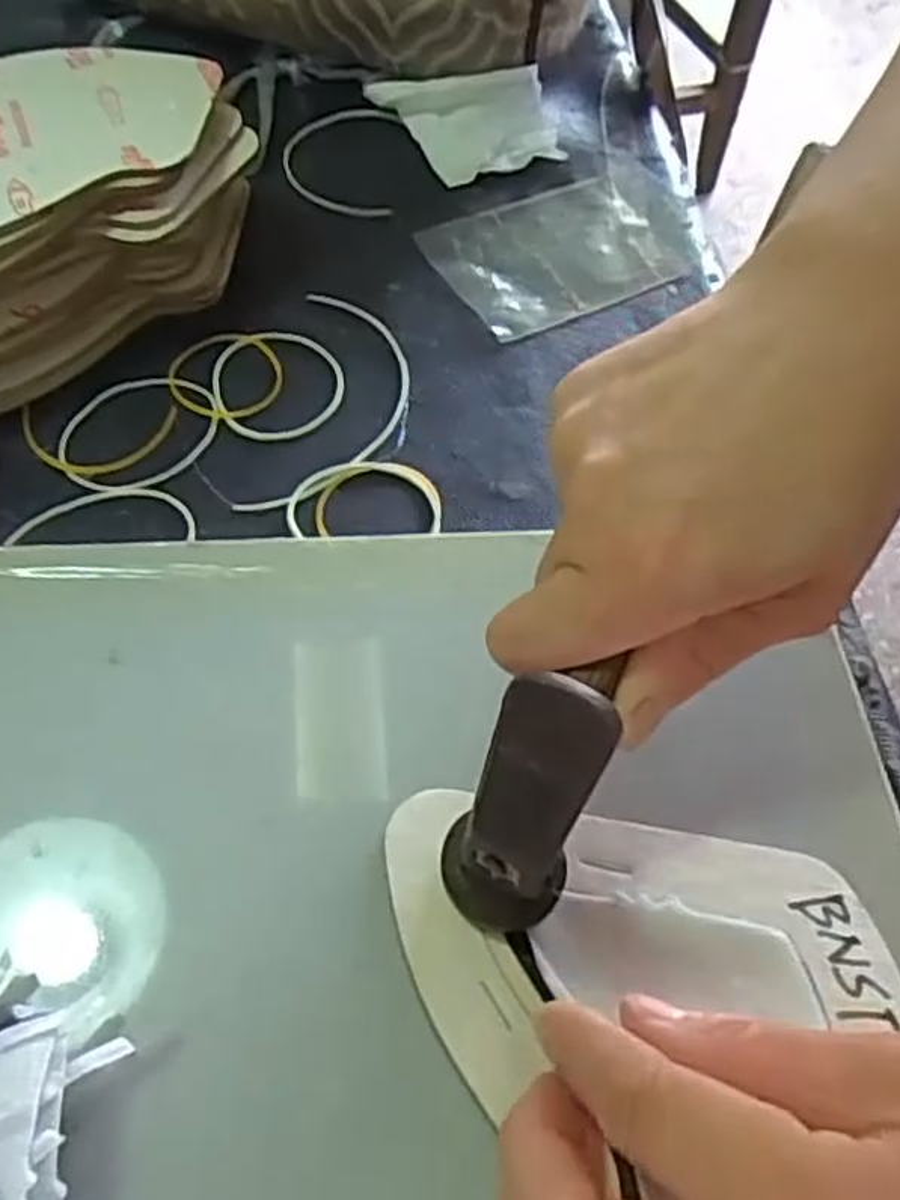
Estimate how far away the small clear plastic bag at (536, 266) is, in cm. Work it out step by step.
Edges: (449, 286), (682, 210)
True size ≈ 10.5 cm
Size in pixels = sqrt((682 - 449)^2 + (286 - 210)^2) = 245 px
Focal length ≈ 980 px
Distance from the camera = focal length * true size / size in pixels = 980 * 10.5 / 245 = 42.0 cm
